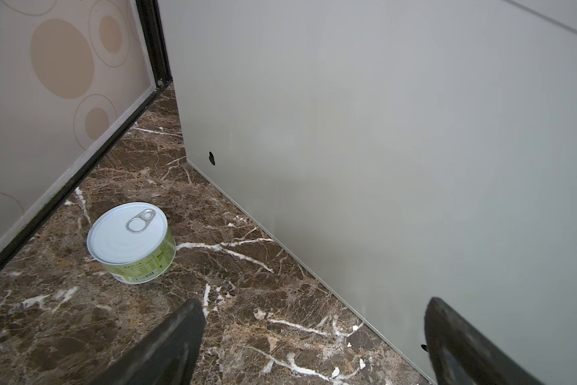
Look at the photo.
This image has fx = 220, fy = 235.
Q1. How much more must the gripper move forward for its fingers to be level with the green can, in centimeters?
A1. 14.7 cm

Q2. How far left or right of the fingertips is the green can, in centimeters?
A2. 20.9 cm left

